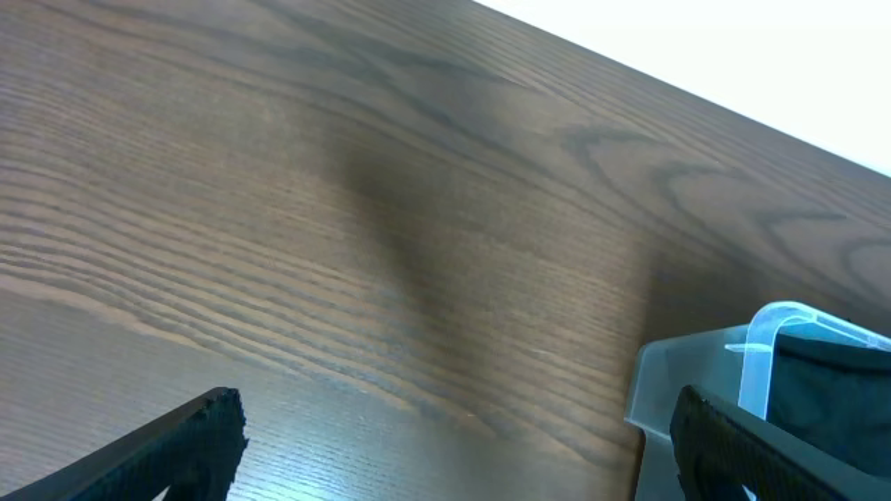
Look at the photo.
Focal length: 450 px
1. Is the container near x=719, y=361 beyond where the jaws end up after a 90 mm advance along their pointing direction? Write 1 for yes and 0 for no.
1
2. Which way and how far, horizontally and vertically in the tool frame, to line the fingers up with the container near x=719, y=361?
Shift 161 mm to the right and 104 mm down.
